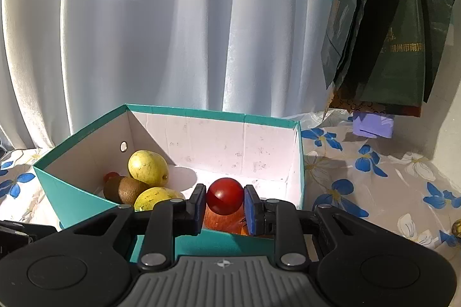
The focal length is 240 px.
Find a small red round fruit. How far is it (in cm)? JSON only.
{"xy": [224, 195], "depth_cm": 13.4}
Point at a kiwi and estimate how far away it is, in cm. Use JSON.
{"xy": [120, 189], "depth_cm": 29.3}
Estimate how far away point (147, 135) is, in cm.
39.8
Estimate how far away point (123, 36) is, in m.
0.40
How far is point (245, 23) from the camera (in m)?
0.44
